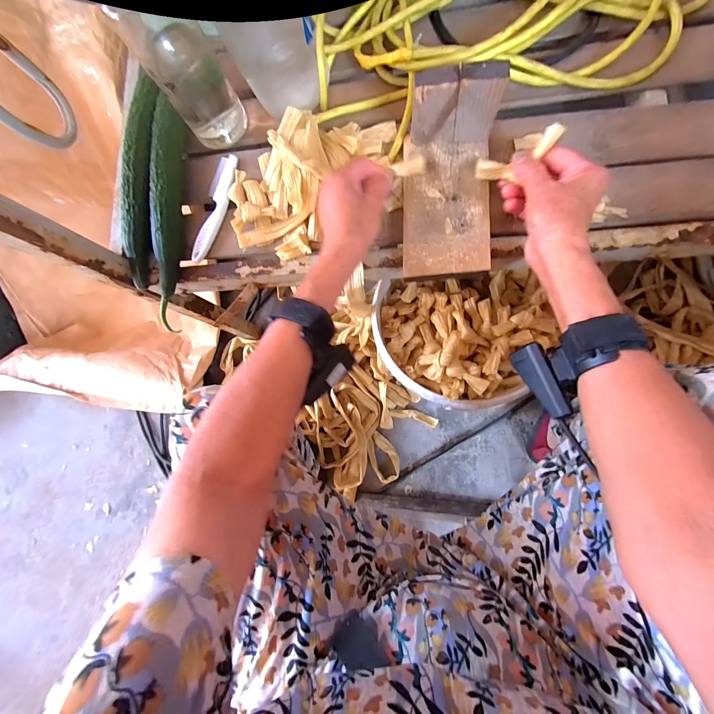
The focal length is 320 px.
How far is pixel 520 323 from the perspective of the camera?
0.406 metres

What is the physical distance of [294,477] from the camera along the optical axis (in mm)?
296

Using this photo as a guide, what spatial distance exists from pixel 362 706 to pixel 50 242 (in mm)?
433

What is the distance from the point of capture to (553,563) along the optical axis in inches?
11.11

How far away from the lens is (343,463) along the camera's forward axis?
664 millimetres

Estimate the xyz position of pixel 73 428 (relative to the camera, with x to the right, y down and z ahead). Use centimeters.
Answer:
(-67.4, 17.0, 76.4)

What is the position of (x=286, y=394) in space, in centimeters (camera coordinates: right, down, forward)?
(-5.7, 3.1, 25.9)

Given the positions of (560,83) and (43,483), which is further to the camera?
(43,483)

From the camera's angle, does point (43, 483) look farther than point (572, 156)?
Yes

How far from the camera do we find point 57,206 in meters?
0.706

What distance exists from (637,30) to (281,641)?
2.179 ft

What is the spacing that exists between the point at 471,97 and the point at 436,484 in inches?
24.14

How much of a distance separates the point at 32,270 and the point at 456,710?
41.01 inches

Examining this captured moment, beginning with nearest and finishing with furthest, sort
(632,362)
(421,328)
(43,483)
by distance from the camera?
(632,362) → (421,328) → (43,483)

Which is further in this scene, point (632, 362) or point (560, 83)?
point (560, 83)

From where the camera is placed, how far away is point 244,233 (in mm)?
366

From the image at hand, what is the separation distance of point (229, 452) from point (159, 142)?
1.247ft

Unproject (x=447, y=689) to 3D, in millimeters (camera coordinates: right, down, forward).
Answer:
(55, 203, 196)

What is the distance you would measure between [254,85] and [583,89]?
35.6cm

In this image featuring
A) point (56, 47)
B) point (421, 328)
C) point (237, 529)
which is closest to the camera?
point (237, 529)

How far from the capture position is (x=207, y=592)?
0.543ft

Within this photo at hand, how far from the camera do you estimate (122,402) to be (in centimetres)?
66.6

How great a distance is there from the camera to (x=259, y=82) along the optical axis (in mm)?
361
